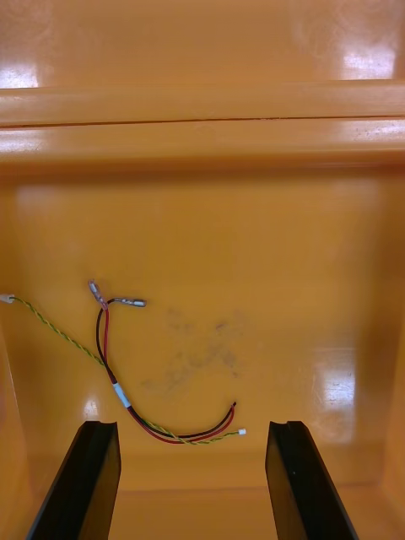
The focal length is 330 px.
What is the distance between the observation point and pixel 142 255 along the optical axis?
0.753ft

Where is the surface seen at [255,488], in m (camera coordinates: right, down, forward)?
(0.052, 0.190, 0.285)

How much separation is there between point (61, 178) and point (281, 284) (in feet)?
0.541

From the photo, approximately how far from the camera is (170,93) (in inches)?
5.73

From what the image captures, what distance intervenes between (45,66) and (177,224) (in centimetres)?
12.3

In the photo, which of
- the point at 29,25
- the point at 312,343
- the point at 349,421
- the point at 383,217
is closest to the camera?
the point at 29,25

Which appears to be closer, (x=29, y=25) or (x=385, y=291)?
(x=29, y=25)

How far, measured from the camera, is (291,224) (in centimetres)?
22.6

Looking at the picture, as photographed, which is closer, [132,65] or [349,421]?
[132,65]

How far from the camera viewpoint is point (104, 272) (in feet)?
0.763

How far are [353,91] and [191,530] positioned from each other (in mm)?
310

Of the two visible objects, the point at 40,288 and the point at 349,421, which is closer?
the point at 40,288

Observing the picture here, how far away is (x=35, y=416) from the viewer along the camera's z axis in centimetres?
26.3

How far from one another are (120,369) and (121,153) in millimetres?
166

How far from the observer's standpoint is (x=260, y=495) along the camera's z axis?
0.282 metres

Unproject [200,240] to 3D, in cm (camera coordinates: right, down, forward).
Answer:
(0.3, -2.0, 22.7)

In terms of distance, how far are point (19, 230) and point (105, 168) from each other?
86mm

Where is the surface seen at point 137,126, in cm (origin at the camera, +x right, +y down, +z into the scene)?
(-2.6, -6.4, 14.8)

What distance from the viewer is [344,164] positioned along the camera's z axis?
20.7cm

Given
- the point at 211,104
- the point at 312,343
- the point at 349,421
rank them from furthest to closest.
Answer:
the point at 349,421, the point at 312,343, the point at 211,104

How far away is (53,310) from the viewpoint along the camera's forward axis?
0.239m

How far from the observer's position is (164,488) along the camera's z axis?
0.284 m

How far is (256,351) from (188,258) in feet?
0.290
